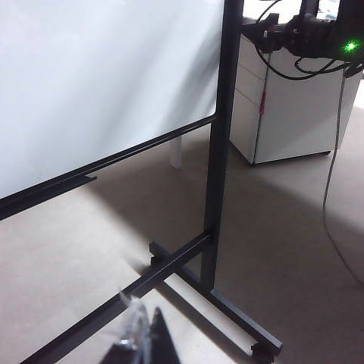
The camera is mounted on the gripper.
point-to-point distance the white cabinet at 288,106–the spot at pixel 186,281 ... 936 mm
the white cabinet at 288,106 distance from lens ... 1590 mm
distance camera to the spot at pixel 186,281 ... 1165 mm
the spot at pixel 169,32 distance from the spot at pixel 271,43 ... 168 mm
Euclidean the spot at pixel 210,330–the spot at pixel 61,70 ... 904 mm
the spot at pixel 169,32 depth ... 541 mm
